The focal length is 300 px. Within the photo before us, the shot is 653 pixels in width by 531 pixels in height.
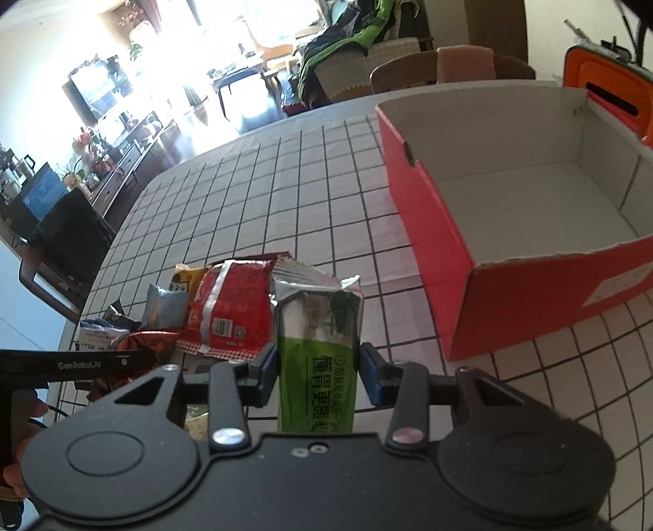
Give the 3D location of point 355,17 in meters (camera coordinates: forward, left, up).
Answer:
(1.467, -0.235, 1.742)

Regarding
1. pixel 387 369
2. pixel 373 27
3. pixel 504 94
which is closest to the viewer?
pixel 387 369

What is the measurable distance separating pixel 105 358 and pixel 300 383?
15.2 cm

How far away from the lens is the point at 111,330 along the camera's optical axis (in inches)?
10.50

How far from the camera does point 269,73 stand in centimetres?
310.8

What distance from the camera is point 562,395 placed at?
6.06 inches

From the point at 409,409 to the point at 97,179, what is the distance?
10.082ft

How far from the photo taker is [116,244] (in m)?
0.46

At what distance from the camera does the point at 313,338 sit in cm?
11.7

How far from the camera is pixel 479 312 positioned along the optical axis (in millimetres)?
142

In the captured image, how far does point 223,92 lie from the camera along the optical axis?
3.05 metres

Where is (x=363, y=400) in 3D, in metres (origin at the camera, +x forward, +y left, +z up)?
(0.204, -0.031, -0.087)

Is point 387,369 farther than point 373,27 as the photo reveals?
No

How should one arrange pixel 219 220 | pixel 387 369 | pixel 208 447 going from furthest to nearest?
pixel 219 220 > pixel 387 369 > pixel 208 447

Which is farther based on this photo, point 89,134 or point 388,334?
point 89,134

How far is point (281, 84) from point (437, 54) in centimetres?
336.1

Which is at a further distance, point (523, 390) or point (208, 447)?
point (523, 390)

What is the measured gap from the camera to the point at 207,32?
3055mm

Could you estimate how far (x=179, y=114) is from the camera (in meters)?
3.69

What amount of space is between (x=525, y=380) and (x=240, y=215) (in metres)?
0.36

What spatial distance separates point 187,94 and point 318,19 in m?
2.27

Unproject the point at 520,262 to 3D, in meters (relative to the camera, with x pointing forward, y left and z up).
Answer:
(0.110, -0.086, 0.006)

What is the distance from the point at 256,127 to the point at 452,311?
2.94 m
